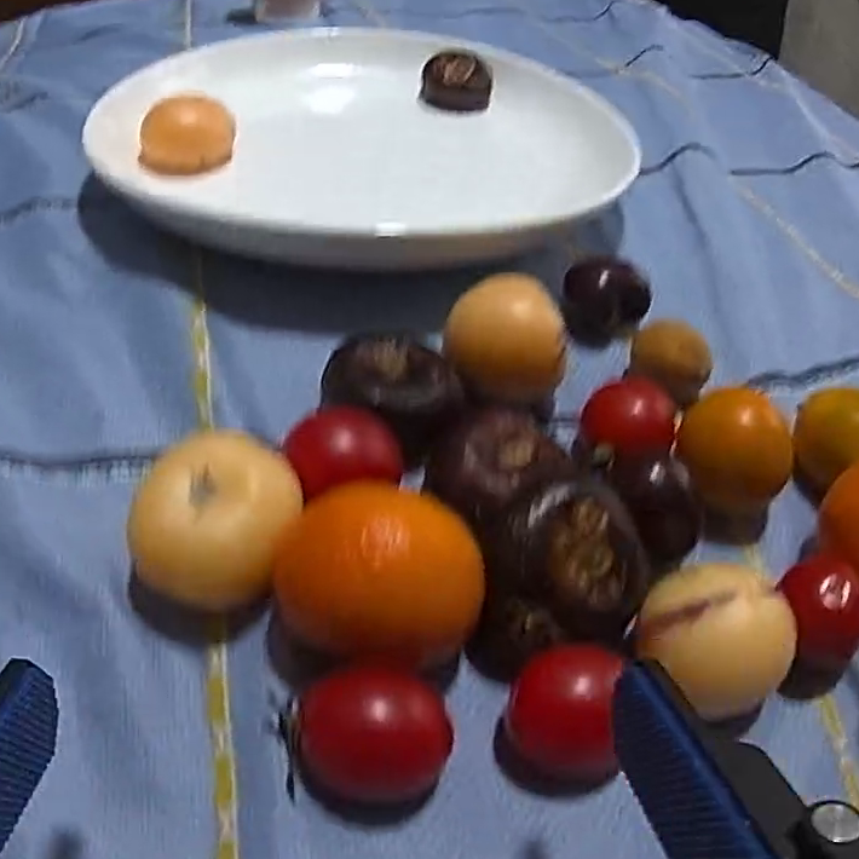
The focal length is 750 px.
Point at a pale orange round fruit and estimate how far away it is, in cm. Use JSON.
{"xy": [379, 576], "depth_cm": 14.8}
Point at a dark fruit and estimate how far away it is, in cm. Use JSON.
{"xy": [399, 379], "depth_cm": 21.1}
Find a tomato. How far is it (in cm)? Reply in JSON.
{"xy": [560, 696], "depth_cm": 14.3}
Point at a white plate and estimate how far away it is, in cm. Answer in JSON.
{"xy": [345, 172], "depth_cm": 32.7}
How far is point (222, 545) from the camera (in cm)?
16.6
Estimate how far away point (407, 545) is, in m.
0.151
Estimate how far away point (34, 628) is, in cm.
17.8
